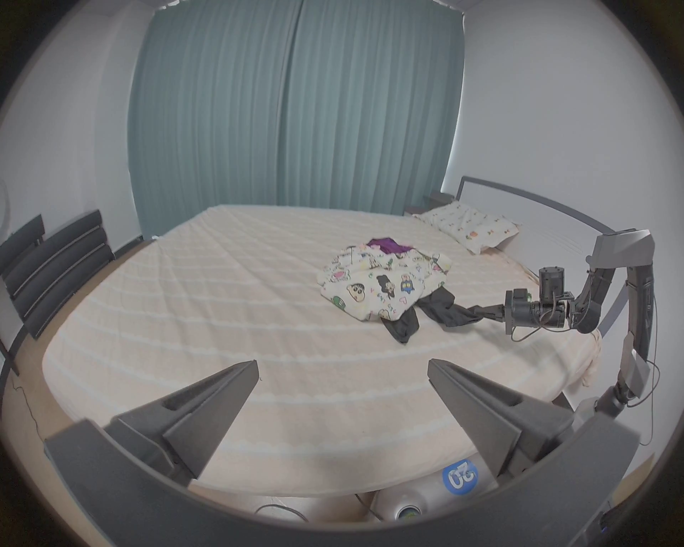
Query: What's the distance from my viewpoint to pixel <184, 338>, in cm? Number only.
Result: 29.1
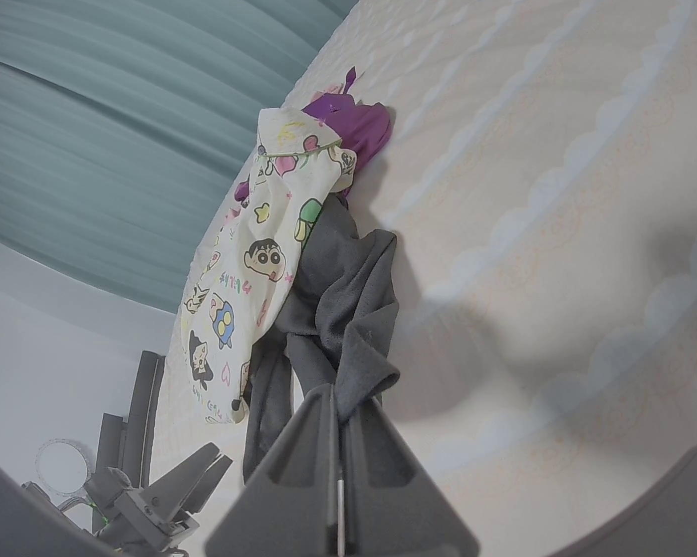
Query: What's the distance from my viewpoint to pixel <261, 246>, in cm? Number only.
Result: 22.1
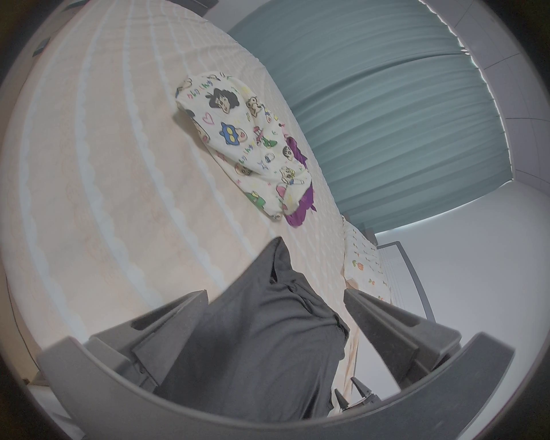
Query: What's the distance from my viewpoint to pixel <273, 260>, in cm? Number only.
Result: 26.9
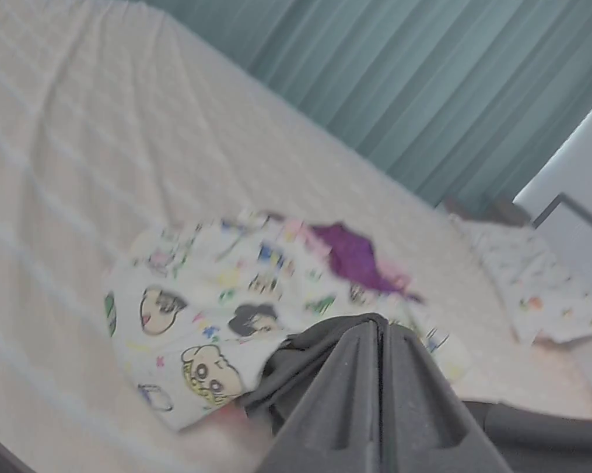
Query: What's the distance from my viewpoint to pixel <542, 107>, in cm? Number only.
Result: 115.6
